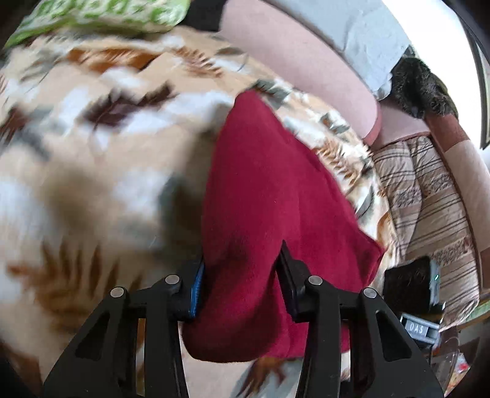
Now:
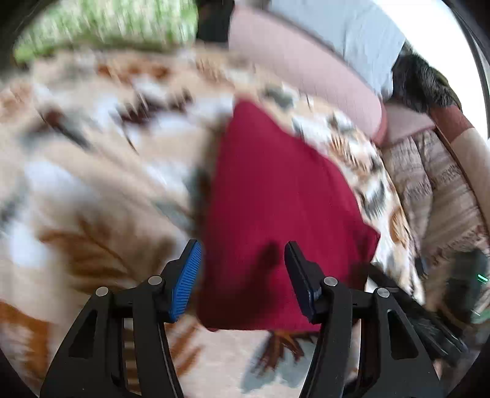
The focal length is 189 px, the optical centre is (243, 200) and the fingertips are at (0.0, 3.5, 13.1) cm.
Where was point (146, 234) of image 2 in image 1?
[119, 264]
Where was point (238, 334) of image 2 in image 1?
[221, 366]
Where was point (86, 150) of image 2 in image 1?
[44, 157]
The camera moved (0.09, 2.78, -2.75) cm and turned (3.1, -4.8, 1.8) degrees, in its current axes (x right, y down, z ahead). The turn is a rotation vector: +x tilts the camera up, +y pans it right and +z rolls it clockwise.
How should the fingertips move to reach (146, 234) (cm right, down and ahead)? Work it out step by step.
In image 1: (119, 264)
Lens distortion: too large to triangulate
Depth by eye ≈ 14.3 cm
Right of the camera ≈ -8.2 cm
Down from the camera ≈ 2.9 cm
From the fingertips = (right, down, depth) − fingertips = (-8.2, 2.9, 14.3) − (0.0, 3.5, 13.1) = (-8.2, -0.6, 1.2) cm
Is that point where the fingertips would close? no
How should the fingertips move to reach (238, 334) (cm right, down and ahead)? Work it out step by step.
In image 1: (221, 366)
Lens distortion: too large to triangulate
Depth by eye ≈ 13.6 cm
Right of the camera ≈ -0.4 cm
Down from the camera ≈ 11.8 cm
From the fingertips = (right, down, depth) − fingertips = (-0.4, 11.8, 13.6) − (0.0, 3.5, 13.1) = (-0.4, 8.3, 0.5) cm
Is that point where the fingertips would close? no
